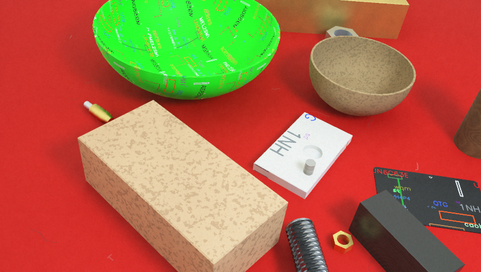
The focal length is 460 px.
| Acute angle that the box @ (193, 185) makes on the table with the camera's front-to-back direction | 51° |
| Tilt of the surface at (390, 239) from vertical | 0° |
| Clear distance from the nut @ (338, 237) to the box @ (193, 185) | 3.8 cm |
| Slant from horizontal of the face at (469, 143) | 90° |
